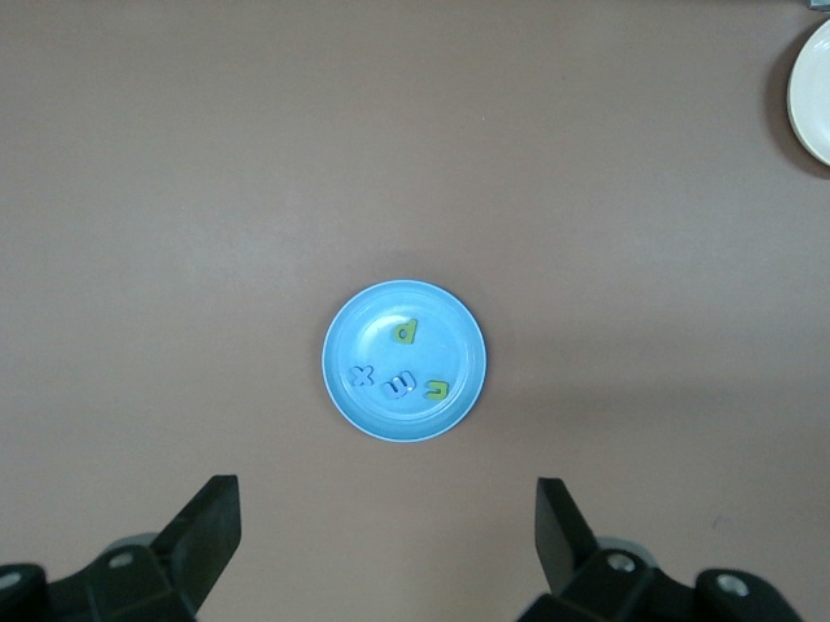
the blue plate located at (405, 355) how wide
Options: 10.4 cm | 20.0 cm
20.0 cm
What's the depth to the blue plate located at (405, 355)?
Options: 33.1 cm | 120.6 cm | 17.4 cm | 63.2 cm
63.2 cm
